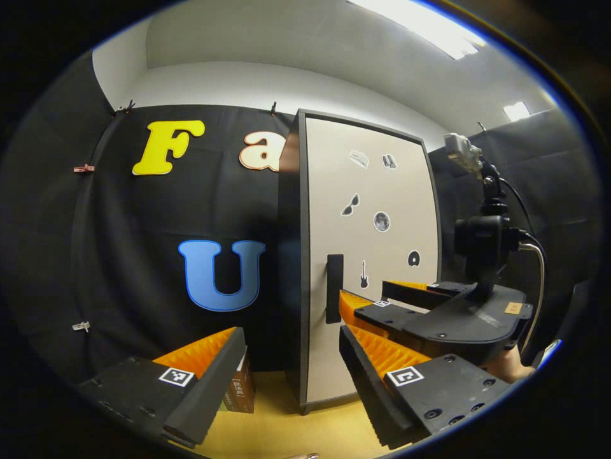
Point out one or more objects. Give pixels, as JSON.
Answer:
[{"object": "brown box", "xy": [240, 389]}]

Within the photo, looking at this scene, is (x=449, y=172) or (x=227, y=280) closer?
(x=227, y=280)

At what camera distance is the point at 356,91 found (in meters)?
1.46

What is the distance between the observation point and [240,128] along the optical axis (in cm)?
78.1

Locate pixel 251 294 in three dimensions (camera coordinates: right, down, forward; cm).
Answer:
(-20.6, 28.5, 72.5)

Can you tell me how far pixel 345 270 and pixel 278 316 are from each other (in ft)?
1.72

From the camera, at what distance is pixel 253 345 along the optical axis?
69.6cm

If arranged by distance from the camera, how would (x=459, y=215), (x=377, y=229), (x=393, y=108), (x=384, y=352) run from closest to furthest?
(x=384, y=352), (x=377, y=229), (x=459, y=215), (x=393, y=108)

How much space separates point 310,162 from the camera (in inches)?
15.27

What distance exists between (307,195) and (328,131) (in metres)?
0.19

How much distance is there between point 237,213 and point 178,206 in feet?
0.76

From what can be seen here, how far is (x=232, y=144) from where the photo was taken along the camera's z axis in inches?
29.76

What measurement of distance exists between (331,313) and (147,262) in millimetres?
675

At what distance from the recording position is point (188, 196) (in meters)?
0.66

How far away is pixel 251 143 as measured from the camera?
0.80 metres

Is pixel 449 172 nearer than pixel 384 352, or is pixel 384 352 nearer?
pixel 384 352

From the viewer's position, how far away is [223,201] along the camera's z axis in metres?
0.72

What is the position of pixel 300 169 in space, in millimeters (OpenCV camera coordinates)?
(-8, -133, 381)
